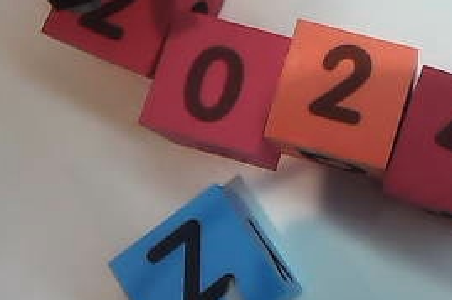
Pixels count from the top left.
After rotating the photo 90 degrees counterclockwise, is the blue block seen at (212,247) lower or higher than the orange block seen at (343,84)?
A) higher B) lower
B
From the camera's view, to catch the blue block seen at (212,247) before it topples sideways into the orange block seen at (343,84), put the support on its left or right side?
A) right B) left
A
